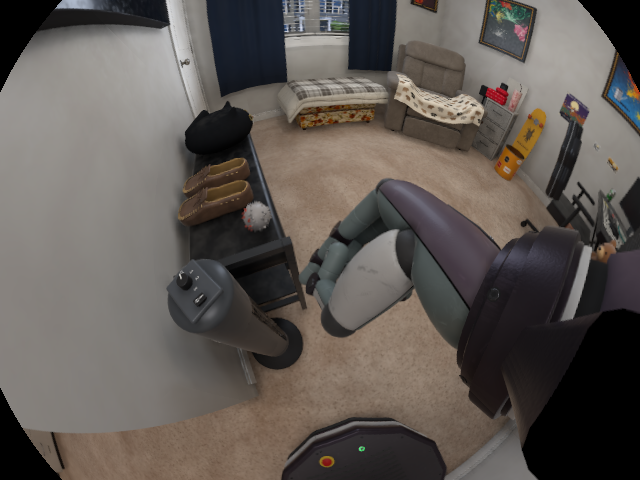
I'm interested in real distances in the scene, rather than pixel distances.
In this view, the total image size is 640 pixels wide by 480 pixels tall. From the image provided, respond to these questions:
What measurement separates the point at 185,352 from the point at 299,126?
2.162 metres

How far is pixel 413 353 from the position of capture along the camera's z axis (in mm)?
833

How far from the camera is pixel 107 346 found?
0.177 meters

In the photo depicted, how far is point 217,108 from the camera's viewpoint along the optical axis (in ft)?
5.919

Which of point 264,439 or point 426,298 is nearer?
point 426,298

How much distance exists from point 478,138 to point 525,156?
626 millimetres

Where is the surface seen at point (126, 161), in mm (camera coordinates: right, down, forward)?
(-486, -197, 349)

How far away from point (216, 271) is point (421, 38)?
11.273 feet

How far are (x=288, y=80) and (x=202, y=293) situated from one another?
2.428 meters

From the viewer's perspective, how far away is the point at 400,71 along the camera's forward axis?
182.6 centimetres

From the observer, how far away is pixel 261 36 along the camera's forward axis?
4.215 feet

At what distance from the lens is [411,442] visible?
430 millimetres

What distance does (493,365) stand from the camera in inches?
1.24

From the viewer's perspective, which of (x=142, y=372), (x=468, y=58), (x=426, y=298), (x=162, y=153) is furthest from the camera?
(x=468, y=58)

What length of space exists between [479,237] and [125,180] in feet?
2.005

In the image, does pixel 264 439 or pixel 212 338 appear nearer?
pixel 212 338

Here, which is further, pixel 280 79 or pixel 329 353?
pixel 280 79

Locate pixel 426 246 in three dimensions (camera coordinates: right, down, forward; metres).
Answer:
(0.038, 0.002, 0.069)

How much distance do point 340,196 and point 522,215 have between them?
175.4 centimetres

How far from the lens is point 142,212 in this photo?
1.342 ft

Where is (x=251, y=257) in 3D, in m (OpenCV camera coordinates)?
(-0.161, 0.041, 0.479)

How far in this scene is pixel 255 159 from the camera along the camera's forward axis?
0.827 meters

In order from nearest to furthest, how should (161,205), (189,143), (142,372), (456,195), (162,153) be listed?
(142,372) → (161,205) → (162,153) → (189,143) → (456,195)
